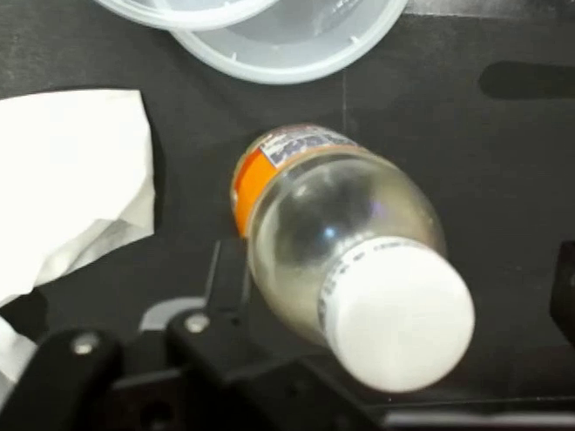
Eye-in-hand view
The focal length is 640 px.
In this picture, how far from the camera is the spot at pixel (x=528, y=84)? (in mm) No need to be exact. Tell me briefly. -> 291 mm.
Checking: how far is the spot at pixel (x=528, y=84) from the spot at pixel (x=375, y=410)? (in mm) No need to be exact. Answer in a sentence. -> I'd say 175 mm.
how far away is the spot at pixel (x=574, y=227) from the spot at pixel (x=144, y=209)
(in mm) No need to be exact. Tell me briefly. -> About 207 mm.
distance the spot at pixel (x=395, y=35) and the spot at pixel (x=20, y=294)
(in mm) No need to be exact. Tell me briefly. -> Estimated: 203 mm.
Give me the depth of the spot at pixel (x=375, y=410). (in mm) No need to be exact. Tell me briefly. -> 325 mm, roughly.
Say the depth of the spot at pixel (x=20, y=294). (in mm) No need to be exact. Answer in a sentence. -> It's roughly 287 mm from the lens.
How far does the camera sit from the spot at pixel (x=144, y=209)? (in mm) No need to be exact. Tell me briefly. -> 268 mm or so.
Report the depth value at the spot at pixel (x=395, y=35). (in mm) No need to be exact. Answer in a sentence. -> I'd say 277 mm.
